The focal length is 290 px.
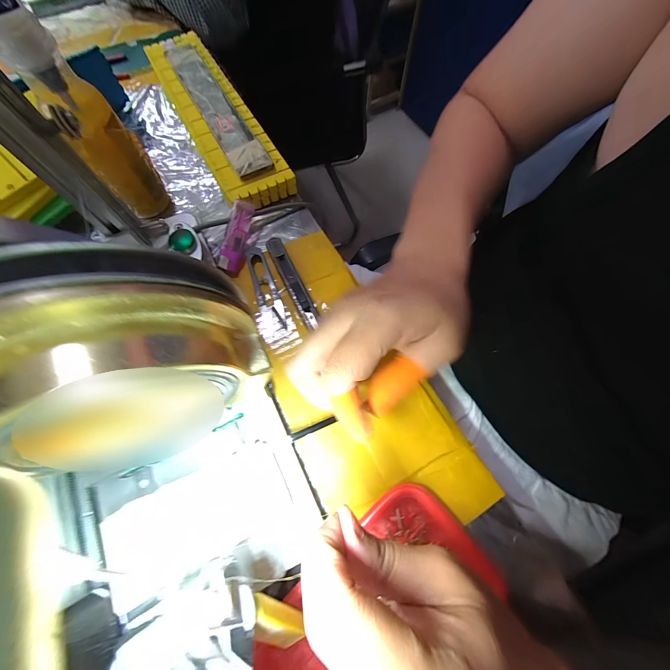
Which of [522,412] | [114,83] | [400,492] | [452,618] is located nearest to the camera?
[452,618]

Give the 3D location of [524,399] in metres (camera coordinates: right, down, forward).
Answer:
(0.231, 0.079, 0.347)

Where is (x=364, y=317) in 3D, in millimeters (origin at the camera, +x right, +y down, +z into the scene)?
(17, -10, 158)

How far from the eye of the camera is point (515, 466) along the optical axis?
0.30 m

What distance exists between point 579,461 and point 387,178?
5.394 feet

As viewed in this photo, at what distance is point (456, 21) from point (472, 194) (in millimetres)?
1557

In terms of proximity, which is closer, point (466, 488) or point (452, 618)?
point (452, 618)

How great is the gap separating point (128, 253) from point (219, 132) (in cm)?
35.1

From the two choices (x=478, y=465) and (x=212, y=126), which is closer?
(x=478, y=465)

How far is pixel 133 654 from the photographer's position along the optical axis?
103mm

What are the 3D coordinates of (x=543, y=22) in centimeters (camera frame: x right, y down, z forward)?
(15.6, -23.4, 21.3)

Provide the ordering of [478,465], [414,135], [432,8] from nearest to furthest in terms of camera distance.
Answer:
[478,465]
[432,8]
[414,135]

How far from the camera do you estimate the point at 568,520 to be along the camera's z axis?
0.29 m

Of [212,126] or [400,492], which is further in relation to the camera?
[212,126]

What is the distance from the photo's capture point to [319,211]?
126.5 centimetres

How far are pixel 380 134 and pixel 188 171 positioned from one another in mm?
1415

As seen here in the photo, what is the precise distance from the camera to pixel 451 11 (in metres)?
1.16

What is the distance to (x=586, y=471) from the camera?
0.31 m

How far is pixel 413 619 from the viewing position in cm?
11.0

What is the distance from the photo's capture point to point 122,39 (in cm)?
47.3

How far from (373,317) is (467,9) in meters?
1.75

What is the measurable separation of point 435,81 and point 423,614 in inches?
71.49

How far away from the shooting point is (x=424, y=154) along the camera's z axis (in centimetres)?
159.2
